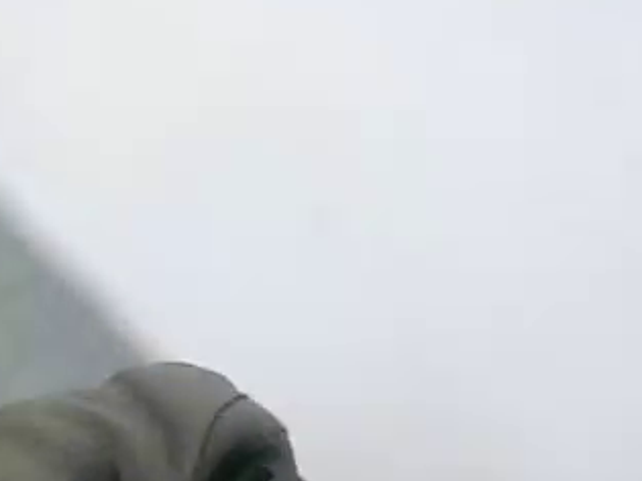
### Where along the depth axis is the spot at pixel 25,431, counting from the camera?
That's 10.7 cm.

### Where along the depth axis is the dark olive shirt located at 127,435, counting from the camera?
That's 11.1 cm.

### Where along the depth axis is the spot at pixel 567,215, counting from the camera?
That's 45.4 cm.

